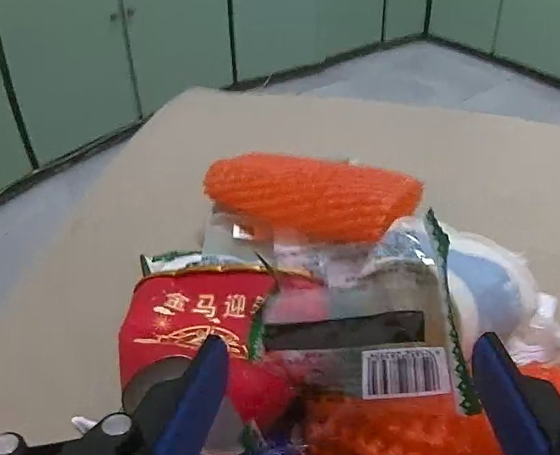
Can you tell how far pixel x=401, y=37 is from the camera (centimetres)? 212.6
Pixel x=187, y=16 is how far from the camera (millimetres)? 1356
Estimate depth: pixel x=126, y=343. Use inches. 6.0
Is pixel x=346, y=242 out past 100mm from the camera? yes
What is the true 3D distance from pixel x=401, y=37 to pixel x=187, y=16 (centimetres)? 132.2
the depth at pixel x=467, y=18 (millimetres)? 1955
